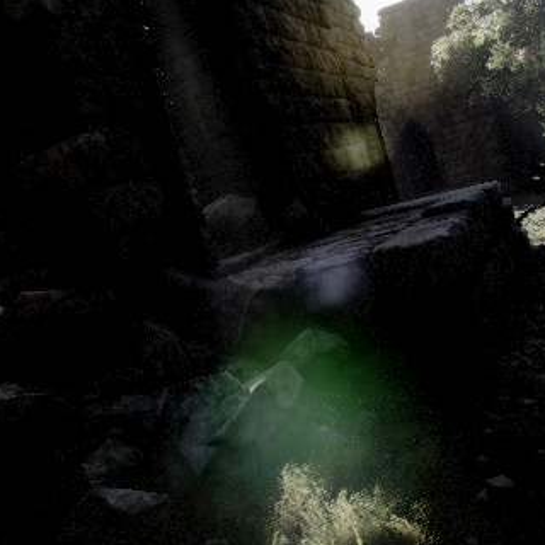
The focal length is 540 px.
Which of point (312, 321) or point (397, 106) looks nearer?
point (312, 321)

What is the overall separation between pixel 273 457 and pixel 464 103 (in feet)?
84.7

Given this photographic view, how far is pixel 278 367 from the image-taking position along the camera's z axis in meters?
3.02

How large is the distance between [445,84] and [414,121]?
237cm

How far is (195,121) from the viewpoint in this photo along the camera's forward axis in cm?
1035

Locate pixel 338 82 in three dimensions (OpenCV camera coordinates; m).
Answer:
(1.11, -3.23, 8.89)

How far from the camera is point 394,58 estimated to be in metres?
25.9

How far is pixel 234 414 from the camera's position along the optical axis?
2.63 meters

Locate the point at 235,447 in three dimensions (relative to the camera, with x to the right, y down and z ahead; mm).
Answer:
(-147, 770, 2615)

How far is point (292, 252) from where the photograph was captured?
5471mm

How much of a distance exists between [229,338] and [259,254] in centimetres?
201

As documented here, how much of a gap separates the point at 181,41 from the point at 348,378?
27.0ft

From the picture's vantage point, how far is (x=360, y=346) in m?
4.08

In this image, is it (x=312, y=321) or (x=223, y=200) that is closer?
(x=312, y=321)

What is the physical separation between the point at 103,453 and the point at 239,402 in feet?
2.16

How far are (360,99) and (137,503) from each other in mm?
12499

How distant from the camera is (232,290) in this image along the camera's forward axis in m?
4.05

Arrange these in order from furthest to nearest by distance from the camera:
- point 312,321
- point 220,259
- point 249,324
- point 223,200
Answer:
point 223,200 > point 220,259 > point 312,321 > point 249,324

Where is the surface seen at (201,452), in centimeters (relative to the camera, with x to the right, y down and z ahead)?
(-29, 76, 255)

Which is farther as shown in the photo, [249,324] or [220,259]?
[220,259]

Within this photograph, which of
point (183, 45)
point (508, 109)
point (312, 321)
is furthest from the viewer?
point (508, 109)

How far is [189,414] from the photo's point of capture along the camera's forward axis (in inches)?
105

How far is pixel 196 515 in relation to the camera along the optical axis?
2.46 meters
